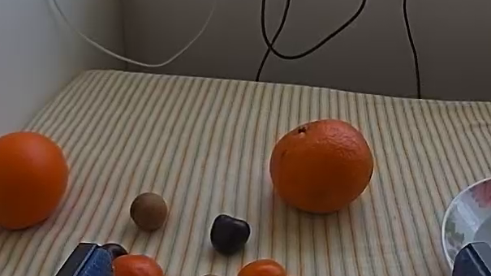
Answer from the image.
Switching this landscape shot to portrait by rotating it 90 degrees to the left, is the dark fruit at (232, 232) below or above the large orange at (322, 166)?
below

If you swept your eyes down from the top edge of the picture, which of the large orange at (322, 166) or the dark fruit at (232, 232) would you come to first?
the large orange

Suppose the large orange at (322, 166) is to be moved into the dark fruit at (232, 232)'s column of the photo. Is the needed shift toward the left?
yes

